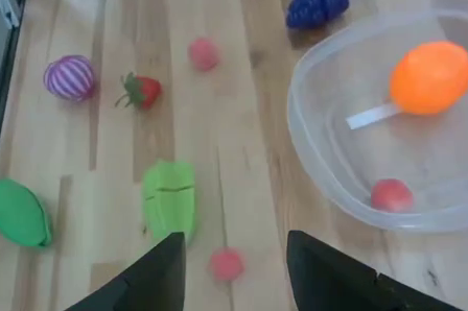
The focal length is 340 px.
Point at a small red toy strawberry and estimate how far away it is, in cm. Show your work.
Position in the image: (142, 88)
Edge pixels: (136, 106), (143, 76)
Apparent size = √((143 − 136)² + (106 − 76)²) = 31 px
Physical size ≈ 3.1 cm
Distance from the camera = focal length × physical size ÷ apparent size = 340 × 3.1 ÷ 31 = 34.0 cm
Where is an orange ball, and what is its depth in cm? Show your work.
Position in the image: (431, 75)
Edge pixels: (408, 52), (454, 103)
Apparent size = √((454 − 408)² + (103 − 52)²) = 69 px
Physical size ≈ 5.0 cm
Distance from the camera = focal length × physical size ÷ apparent size = 340 × 5.0 ÷ 69 = 24.6 cm
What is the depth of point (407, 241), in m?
0.252
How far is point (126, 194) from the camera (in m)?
0.339
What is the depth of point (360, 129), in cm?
29.0
